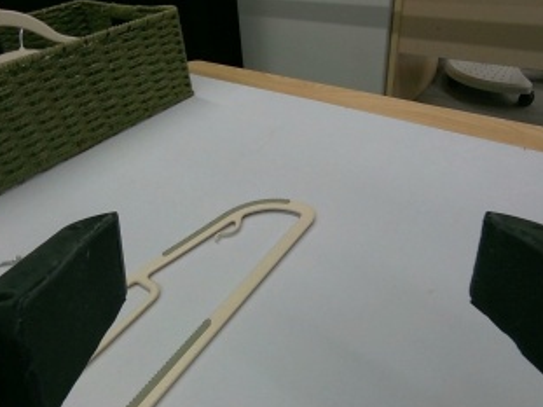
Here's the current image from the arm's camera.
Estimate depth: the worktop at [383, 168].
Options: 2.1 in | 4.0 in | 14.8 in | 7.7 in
14.8 in
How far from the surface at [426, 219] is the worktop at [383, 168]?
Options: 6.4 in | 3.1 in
3.1 in
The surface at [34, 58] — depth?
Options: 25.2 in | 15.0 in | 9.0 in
15.0 in
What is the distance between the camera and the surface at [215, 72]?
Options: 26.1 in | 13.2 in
26.1 in
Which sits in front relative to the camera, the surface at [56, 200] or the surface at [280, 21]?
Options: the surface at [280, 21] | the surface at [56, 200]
the surface at [56, 200]
